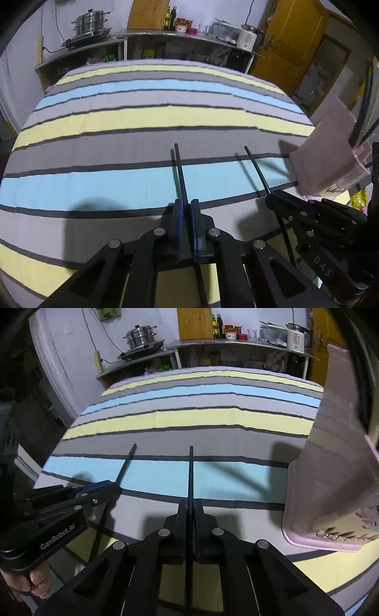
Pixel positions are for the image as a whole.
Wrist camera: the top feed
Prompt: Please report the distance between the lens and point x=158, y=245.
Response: 0.072 m

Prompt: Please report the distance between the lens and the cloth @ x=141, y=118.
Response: 0.186 m

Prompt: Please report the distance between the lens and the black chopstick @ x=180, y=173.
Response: 0.151 m

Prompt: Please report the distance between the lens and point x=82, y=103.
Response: 0.184 m

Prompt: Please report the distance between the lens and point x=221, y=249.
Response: 0.064 m

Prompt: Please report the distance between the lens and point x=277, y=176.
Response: 0.177 m

